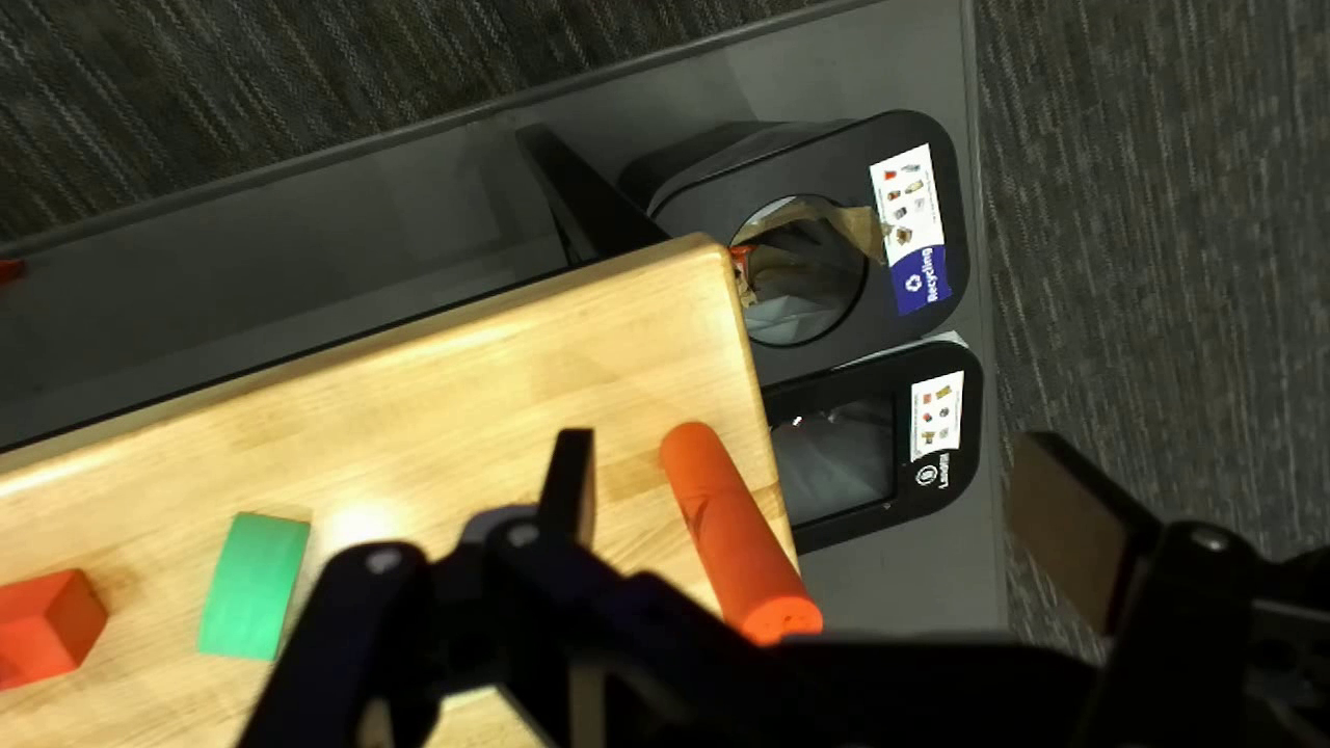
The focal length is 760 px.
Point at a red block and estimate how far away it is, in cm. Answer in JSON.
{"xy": [53, 624], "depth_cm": 36.1}
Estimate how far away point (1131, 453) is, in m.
1.936
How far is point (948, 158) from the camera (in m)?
1.007
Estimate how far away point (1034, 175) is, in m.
1.573
